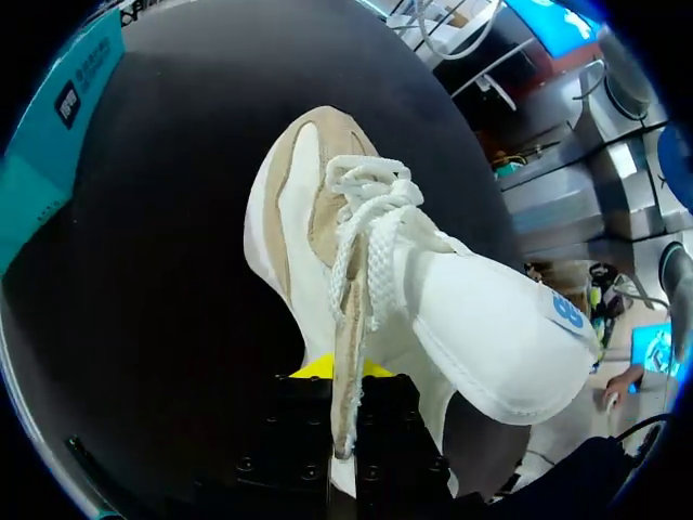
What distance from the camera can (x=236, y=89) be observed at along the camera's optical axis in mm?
191

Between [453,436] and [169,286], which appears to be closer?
[169,286]

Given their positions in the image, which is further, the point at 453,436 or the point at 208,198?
the point at 453,436

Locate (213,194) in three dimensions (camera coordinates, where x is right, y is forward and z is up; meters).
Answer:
(-0.116, 0.174, 0.064)

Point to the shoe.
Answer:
[433, 294]

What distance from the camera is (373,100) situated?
0.261 m

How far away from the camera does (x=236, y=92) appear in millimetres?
191

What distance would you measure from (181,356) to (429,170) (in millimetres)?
350

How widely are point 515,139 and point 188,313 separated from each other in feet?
7.515

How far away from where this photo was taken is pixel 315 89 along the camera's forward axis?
0.753 ft

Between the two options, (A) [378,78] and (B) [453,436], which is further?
(A) [378,78]

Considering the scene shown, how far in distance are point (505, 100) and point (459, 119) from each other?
171.0cm

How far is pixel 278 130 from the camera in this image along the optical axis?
8.07 inches

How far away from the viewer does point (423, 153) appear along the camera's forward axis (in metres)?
0.278

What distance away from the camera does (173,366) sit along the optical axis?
141 mm

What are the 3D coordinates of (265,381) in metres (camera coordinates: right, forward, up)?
(-0.067, 0.170, -0.099)

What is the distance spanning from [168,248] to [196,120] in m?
0.142

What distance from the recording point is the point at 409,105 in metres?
0.290
